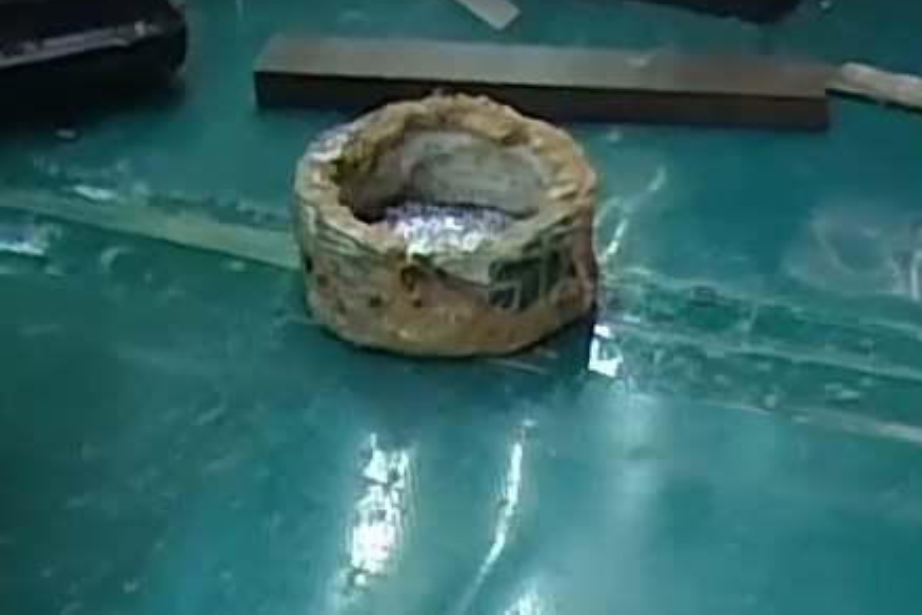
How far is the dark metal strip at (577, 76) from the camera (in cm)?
48.2
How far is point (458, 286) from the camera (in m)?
0.355
